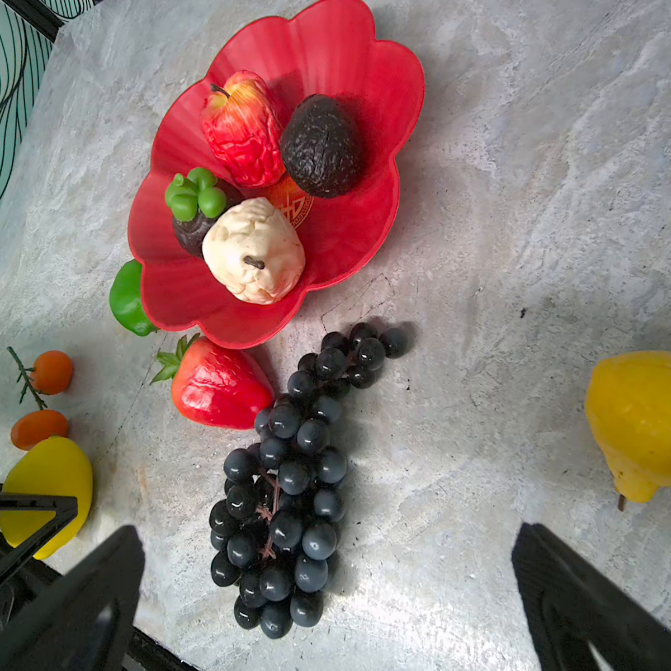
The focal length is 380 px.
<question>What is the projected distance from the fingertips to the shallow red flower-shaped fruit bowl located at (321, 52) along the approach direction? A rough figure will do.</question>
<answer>Approximately 28 cm.</answer>
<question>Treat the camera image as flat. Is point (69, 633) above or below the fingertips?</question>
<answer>In the camera image, point (69, 633) is below the fingertips.</answer>
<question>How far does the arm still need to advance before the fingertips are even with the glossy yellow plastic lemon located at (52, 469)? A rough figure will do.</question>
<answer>About 18 cm, forward only.</answer>
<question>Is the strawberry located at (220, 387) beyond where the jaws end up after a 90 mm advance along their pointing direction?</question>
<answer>yes</answer>
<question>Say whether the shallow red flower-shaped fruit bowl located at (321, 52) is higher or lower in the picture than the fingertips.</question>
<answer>In the picture, the shallow red flower-shaped fruit bowl located at (321, 52) appears higher than the fingertips.</answer>
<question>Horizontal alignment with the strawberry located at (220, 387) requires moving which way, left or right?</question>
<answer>left</answer>
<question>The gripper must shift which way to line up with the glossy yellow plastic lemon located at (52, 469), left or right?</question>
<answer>Easy: left.</answer>
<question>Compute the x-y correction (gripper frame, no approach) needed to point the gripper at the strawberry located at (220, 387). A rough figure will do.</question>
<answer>To line the gripper up with the strawberry located at (220, 387) in its own frame, it should move 7 cm to the left and 6 cm down.</answer>
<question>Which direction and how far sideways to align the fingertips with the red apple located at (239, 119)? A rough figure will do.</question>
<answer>Should be 6 cm to the left.</answer>
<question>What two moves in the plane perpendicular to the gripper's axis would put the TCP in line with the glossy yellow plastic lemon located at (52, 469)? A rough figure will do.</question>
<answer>You'd move 23 cm to the left and 15 cm down.</answer>
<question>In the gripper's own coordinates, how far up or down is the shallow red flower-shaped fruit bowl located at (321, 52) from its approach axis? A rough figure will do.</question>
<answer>You'd move 14 cm up.</answer>
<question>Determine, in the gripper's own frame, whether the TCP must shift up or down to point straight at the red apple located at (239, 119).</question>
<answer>In the gripper's own frame, the vertical direction toward the red apple located at (239, 119) is up.</answer>
